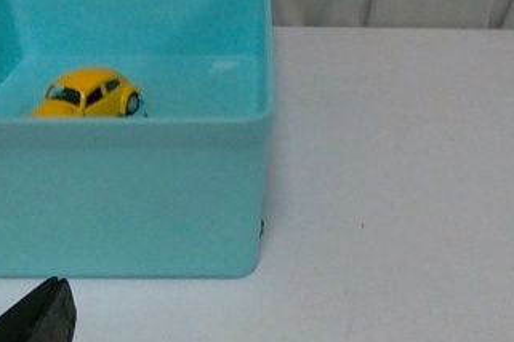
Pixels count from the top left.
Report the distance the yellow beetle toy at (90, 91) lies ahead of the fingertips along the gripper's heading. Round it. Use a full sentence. For the fingertips to be even with the yellow beetle toy at (90, 91), the arm must advance 37 cm.
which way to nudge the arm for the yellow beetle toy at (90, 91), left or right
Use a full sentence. With the gripper as reference, the yellow beetle toy at (90, 91) sits to the left.
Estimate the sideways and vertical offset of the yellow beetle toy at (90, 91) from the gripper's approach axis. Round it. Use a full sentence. Aligning the claw with the yellow beetle toy at (90, 91) in the gripper frame takes 14 cm left and 14 cm down.
